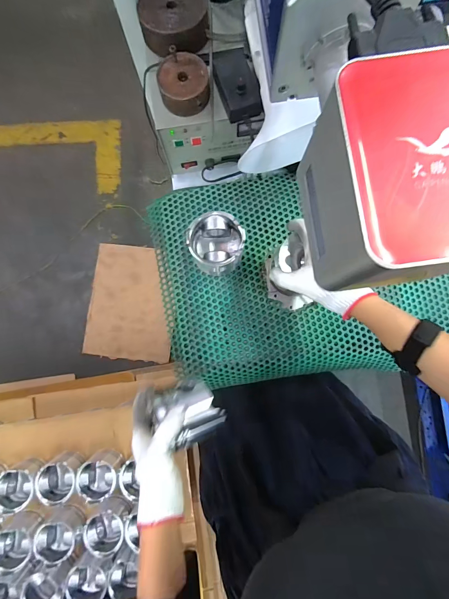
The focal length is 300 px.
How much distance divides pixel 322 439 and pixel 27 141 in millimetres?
1763

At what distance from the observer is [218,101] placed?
0.472 meters

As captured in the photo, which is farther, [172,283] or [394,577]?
[172,283]

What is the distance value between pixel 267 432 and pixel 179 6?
0.670 m

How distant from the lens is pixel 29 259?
132.9 cm

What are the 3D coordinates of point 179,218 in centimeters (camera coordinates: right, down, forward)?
(-8.5, -15.4, 57.4)

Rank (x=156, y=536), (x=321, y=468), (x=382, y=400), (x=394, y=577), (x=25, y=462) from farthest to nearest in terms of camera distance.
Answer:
(x=382, y=400) → (x=25, y=462) → (x=321, y=468) → (x=156, y=536) → (x=394, y=577)

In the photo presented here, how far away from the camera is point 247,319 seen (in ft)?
1.804

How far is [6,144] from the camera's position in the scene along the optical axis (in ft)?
4.779

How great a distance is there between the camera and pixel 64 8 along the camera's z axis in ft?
5.372

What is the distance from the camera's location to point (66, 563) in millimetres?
709

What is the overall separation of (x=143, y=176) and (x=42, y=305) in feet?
2.543

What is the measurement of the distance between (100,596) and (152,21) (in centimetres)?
108.3

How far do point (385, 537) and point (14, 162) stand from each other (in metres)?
1.997

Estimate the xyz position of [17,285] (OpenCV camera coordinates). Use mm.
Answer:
(-913, -60, 1341)

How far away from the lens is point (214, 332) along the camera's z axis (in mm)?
548

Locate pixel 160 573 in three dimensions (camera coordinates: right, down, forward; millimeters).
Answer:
(-70, 298, 331)

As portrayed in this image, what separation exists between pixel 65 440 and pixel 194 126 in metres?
0.771

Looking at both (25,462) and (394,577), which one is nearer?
(394,577)

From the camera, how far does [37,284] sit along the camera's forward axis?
1355 mm

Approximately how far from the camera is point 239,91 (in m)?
0.429

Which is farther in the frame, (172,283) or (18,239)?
(18,239)

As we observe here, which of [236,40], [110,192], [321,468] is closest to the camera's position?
[321,468]
